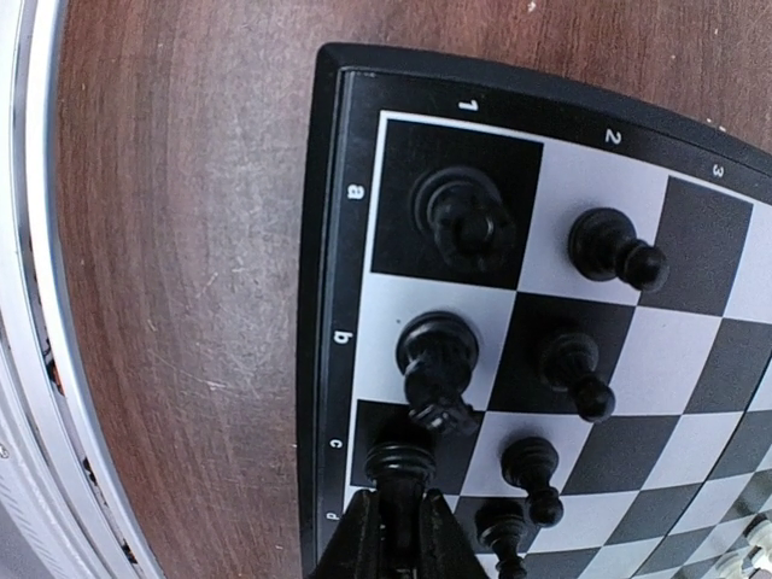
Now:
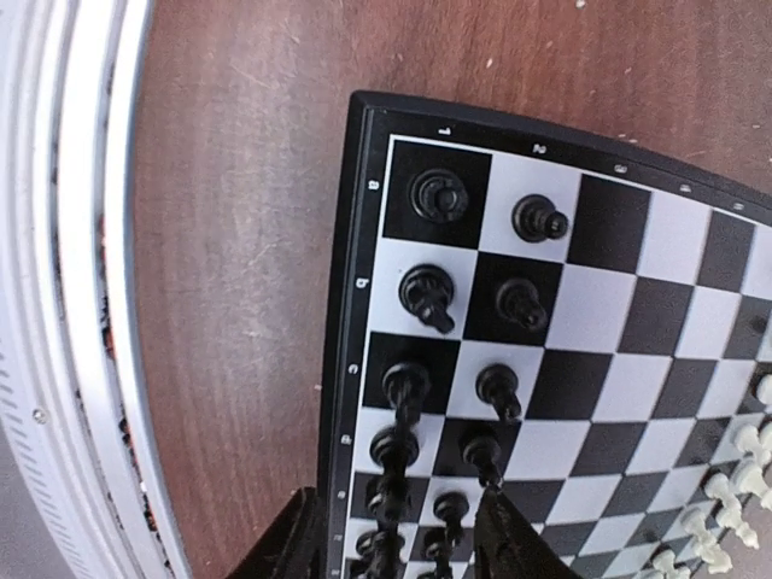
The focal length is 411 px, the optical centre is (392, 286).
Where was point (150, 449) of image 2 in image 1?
[114, 486]
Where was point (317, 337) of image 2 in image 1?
[292, 390]
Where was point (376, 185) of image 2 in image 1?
[360, 192]
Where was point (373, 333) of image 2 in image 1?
[361, 402]
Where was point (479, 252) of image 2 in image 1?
[518, 293]
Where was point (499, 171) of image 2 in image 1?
[554, 171]
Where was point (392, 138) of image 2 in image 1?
[384, 117]
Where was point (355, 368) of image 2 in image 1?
[338, 442]
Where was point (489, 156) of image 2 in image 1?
[538, 146]
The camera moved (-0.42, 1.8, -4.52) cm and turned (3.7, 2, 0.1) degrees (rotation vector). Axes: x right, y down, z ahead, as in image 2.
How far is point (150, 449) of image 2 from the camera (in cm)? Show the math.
Same point in image 1: (114, 486)
Lens distortion: too large to triangulate
Depth by eye ≈ 17.5 cm
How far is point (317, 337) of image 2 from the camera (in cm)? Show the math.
Same point in image 1: (292, 390)
Lens distortion: small
With the camera's turn undone = (292, 390) rotated by (-3.7, -2, -0.1) degrees = (275, 420)
Shift in y = 420 - 337 = 83 px
Pixels from centre = 420 - 286 = 134 px
Depth = (focal length × move down - pixels from centre × move ahead) / shift = (411 × 1.8 - 134 × (-4.52)) / 83 = (739.8 - (-605.68)) / 83 = 1345.48 / 83 = 16.2 cm
